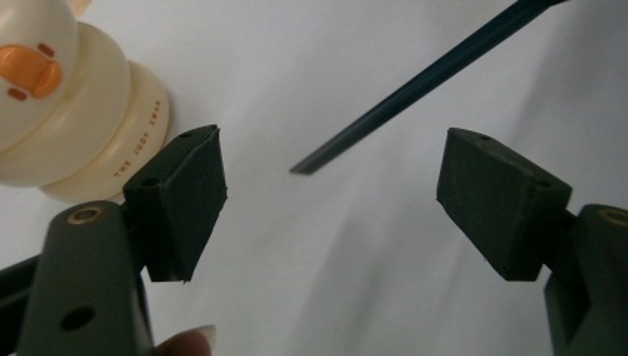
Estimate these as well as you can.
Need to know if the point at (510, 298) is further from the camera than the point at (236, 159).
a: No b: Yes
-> a
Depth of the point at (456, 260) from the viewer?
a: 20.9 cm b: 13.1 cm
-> b
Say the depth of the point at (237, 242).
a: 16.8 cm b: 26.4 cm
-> a
